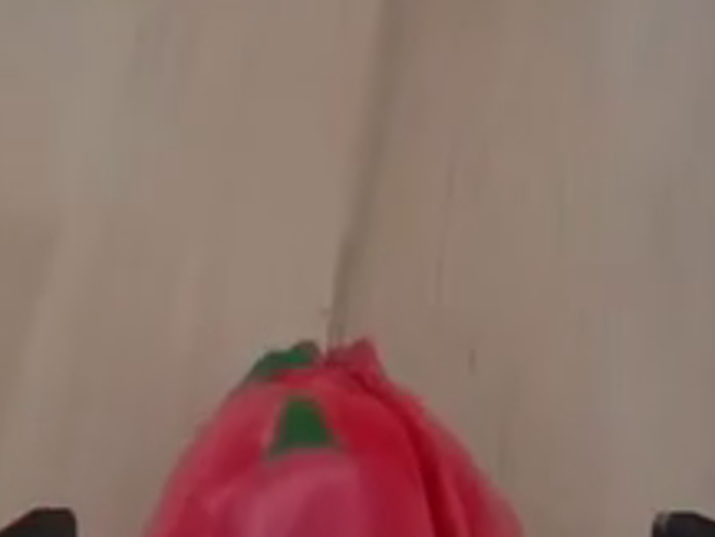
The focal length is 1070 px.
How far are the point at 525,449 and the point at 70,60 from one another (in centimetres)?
10.5

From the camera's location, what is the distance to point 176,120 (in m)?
0.191

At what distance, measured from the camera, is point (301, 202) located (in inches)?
7.32

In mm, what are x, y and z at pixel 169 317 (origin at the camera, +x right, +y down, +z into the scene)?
(-31, 8, 172)

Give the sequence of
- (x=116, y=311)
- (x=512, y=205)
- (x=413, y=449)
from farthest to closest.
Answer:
(x=512, y=205) > (x=116, y=311) > (x=413, y=449)

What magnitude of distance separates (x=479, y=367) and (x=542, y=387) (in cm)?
1.1

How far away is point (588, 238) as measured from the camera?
19.1 cm

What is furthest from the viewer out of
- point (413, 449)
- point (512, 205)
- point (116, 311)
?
point (512, 205)

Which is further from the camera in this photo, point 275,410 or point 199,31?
point 199,31

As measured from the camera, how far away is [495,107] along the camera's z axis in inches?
7.93

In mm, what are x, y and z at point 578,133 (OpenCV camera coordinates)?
(39, -24, 201)

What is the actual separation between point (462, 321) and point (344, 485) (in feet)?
0.222

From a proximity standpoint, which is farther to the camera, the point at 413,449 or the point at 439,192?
the point at 439,192

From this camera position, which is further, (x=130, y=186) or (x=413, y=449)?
(x=130, y=186)

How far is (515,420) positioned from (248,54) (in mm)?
83

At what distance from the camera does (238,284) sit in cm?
17.7

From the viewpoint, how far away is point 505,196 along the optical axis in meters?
0.193

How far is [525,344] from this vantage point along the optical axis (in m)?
0.179

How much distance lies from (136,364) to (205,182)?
3.6 centimetres

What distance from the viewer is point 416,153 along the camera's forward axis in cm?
19.4

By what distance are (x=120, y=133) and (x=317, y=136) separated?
35 millimetres

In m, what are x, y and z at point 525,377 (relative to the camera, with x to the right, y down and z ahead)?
(0.027, 0.018, 0.176)

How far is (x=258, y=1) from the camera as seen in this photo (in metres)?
0.206
